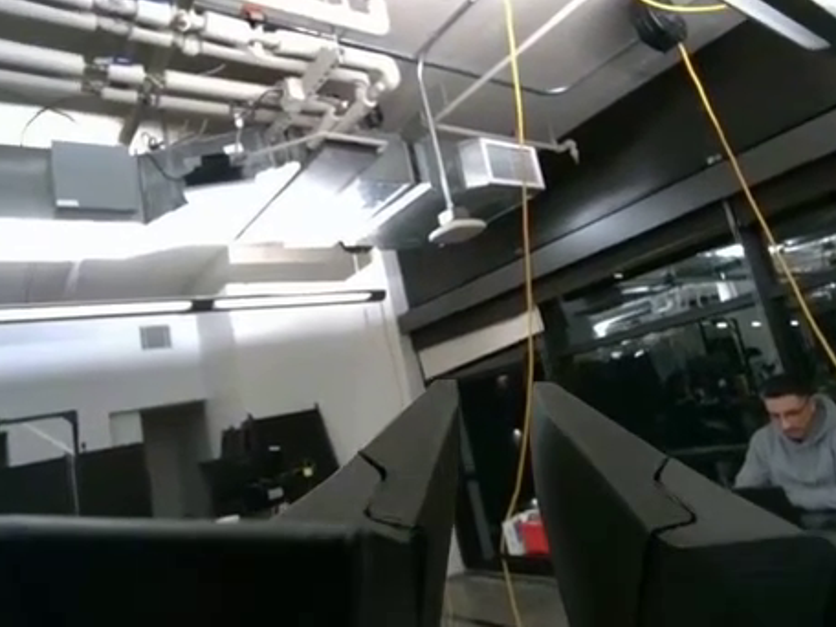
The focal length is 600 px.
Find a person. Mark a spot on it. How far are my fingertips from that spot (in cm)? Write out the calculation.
Where the fingertips would meet: at (491, 406), depth: about 11.0 cm
Person: at (807, 453), depth: about 226.1 cm
Forward = object depth - fingertip depth = 226.1 - 11.0 = 215.1 cm
Right of the fingertips: about 141.7 cm
Down from the fingertips: about 56.0 cm
Distance = sqrt(forward^2 + right^2 + down^2) = sqrt(215.1^2 + 141.7^2 + 56.0^2) = 263.6 cm
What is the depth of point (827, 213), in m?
3.146
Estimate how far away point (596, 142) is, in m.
3.902
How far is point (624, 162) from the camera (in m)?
3.759
